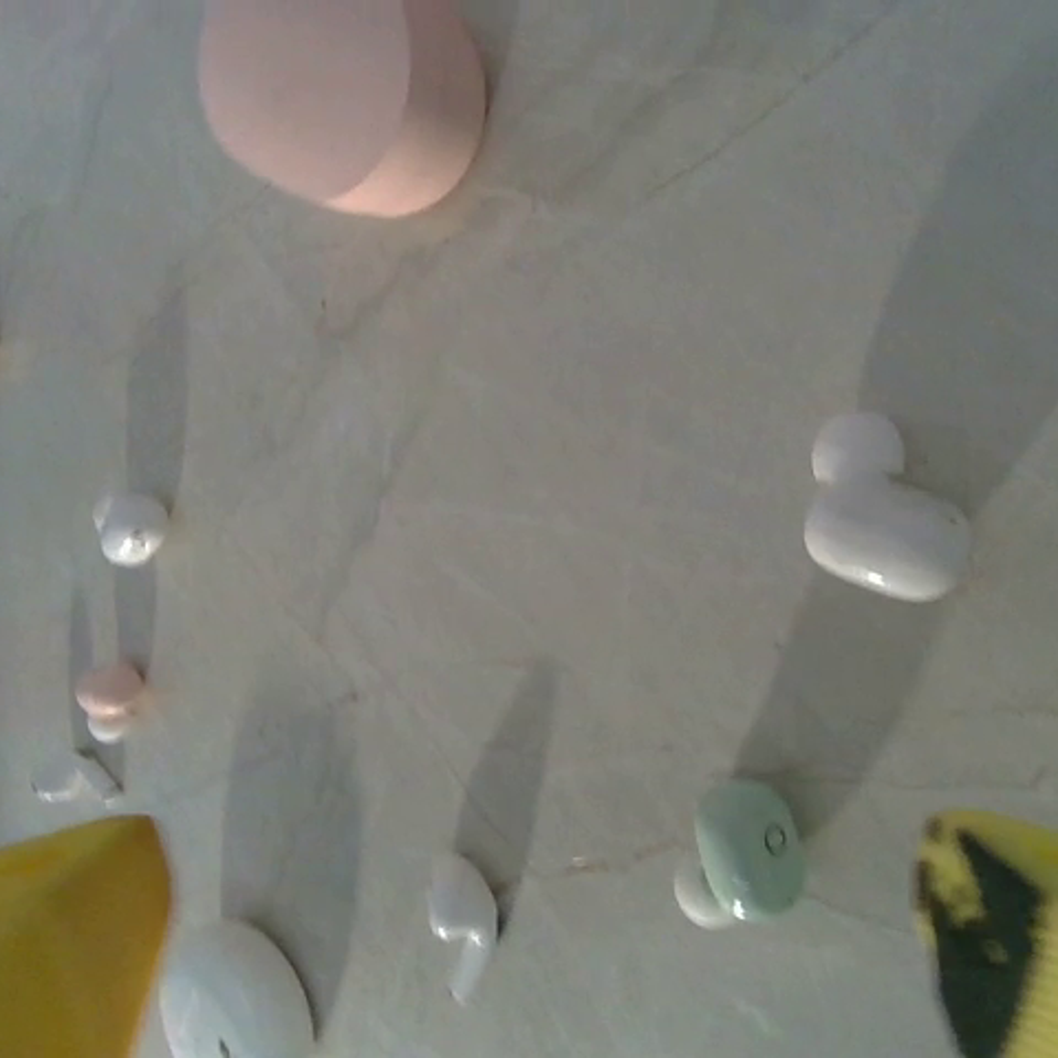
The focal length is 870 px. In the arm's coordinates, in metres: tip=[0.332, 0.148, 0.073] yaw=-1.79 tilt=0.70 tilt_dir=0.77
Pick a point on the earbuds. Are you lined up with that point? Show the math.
Earbuds: at (887, 530)
Where the gripper would land if lowered straight down: (756, 713)
Offset right in the image: about 0.022 m
Offset up in the image: about 0.033 m
Image right, in the arm's axes = (cos(yaw), sin(yaw)) = (cos(-1.79), sin(-1.79)) = (-0.217, -0.976)
Image up, in the arm's axes = (-sin(yaw), cos(yaw)) = (0.976, -0.217)
Move = offset right * image right + offset up * image up = 0.022 * (-0.217, -0.976) + 0.033 * (0.976, -0.217) = (0.027, -0.029) m
Target = tip + move = (0.332, 0.148) + (0.027, -0.029) = (0.359, 0.119) m
Distance to move = sqrt(0.027^2 + (-0.029)^2) = 0.040 m
Lined up (within 0.02 m)? 0.040 >= 0.02, so no
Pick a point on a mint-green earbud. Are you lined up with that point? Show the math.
Mint-green earbud: at (746, 851)
Where the gripper would land if lowered straight down: (756, 713)
Offset right in the image: about 0.003 m
Offset up in the image: about -0.018 m
Image right, in the arm's axes = (cos(yaw), sin(yaw)) = (cos(-1.79), sin(-1.79)) = (-0.217, -0.976)
Image up, in the arm's axes = (-sin(yaw), cos(yaw)) = (0.976, -0.217)
Move = offset right * image right + offset up * image up = 0.003 * (-0.217, -0.976) + (-0.018) * (0.976, -0.217) = (-0.018, 0.001) m
Target = tip + move = (0.332, 0.148) + (-0.018, 0.001) = (0.314, 0.149) m
Distance to move = sqrt((-0.018)^2 + 0.001^2) = 0.018 m
Lined up (within 0.02 m)? 0.018 < 0.02, so yes
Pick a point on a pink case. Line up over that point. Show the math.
Pink case: at (344, 89)
Where the gripper would land if lowered straight down: (756, 713)
Offset right in the image: about -0.062 m
Offset up in the image: about 0.105 m
Image right, in the arm's axes = (cos(yaw), sin(yaw)) = (cos(-1.79), sin(-1.79)) = (-0.217, -0.976)
Image up, in the arm's axes = (-sin(yaw), cos(yaw)) = (0.976, -0.217)
Move = offset right * image right + offset up * image up = -0.062 * (-0.217, -0.976) + 0.105 * (0.976, -0.217) = (0.116, 0.038) m
Target = tip + move = (0.332, 0.148) + (0.116, 0.038) = (0.448, 0.186) m
Distance to move = sqrt(0.116^2 + 0.038^2) = 0.122 m
Lined up before moving (within 0.02 m)? 0.122 >= 0.02, so no
